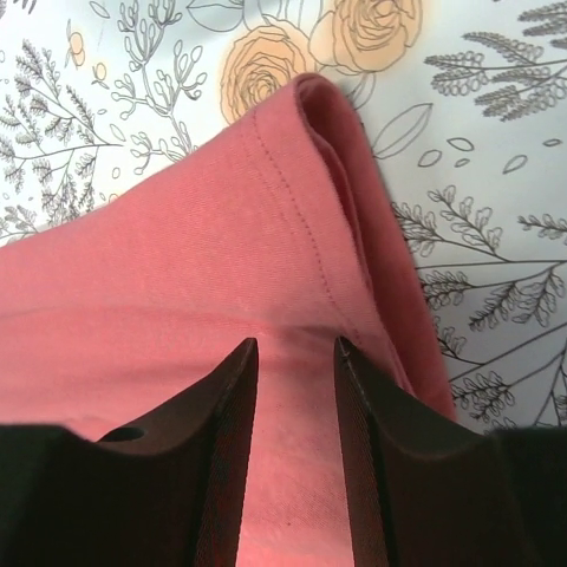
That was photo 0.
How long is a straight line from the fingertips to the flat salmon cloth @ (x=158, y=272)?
7.7cm
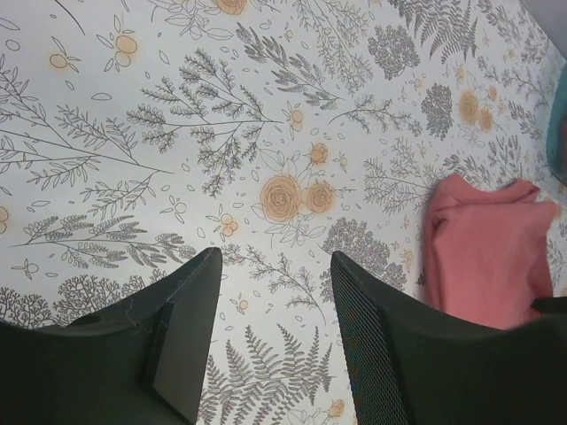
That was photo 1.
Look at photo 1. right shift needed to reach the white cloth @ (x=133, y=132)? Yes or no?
no
